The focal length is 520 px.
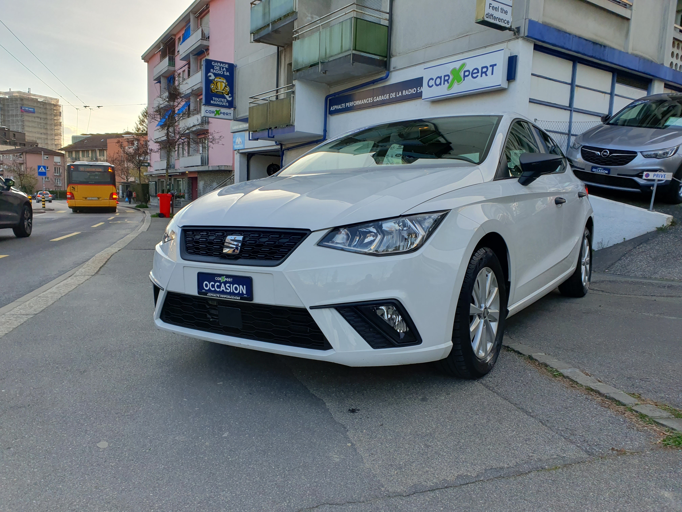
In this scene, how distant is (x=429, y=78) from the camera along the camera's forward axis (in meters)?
12.7

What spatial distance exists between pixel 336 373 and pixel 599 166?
7.53 m

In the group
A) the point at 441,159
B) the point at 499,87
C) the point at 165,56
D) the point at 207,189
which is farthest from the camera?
the point at 165,56

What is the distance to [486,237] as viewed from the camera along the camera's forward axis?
2.87 m

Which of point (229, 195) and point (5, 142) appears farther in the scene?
point (5, 142)

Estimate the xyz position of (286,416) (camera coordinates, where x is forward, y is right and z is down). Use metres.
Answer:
(2.47, -0.26, 0.77)

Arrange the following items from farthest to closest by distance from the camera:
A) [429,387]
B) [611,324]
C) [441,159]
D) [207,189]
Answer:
[207,189] > [611,324] > [441,159] > [429,387]

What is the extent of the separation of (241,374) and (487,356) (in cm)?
142

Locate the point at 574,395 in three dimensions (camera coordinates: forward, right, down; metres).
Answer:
(2.76, 1.25, 0.75)

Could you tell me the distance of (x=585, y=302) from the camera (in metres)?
5.07

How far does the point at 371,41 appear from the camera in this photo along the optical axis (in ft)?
47.2

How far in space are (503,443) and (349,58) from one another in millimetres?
13757

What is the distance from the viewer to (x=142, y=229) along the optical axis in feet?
50.2

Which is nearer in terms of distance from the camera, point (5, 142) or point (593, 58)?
point (593, 58)

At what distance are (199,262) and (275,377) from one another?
2.62 ft

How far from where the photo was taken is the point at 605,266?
7.30m

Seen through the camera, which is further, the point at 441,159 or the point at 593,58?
the point at 593,58

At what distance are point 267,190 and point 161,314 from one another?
935 millimetres

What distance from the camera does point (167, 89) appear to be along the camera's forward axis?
30.4 metres

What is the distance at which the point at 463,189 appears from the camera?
2.75 m

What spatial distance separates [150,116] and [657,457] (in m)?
32.1

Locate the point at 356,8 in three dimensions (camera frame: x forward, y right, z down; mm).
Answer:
(15188, 445, -7284)

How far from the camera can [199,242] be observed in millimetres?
2752
